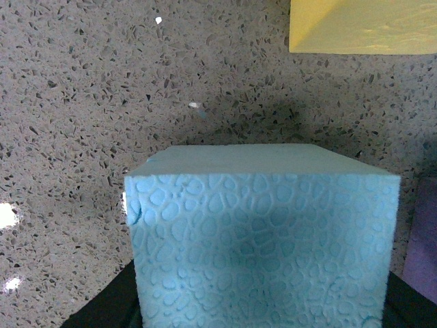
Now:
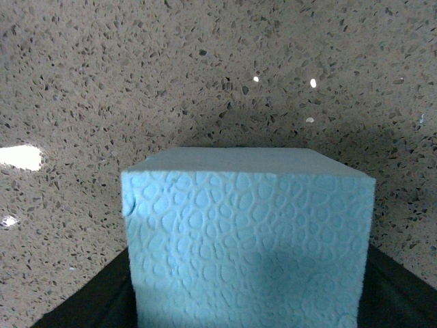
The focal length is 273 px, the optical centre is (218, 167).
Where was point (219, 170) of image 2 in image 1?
moved
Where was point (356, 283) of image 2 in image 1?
moved
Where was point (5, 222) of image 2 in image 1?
out of view
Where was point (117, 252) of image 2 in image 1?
on the gripper
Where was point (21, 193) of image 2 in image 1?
out of view
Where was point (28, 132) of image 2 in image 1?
out of view
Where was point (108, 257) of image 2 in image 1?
on the gripper
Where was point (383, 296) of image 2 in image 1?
on the gripper
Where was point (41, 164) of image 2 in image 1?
out of view
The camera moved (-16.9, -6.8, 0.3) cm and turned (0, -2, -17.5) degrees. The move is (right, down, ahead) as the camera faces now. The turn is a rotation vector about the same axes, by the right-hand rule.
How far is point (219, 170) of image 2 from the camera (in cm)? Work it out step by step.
In image 1: it moved, so can't triangulate
Depth ≈ 6.0 cm
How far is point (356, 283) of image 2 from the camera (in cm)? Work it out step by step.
In image 1: it moved, so can't triangulate
Depth ≈ 6.2 cm
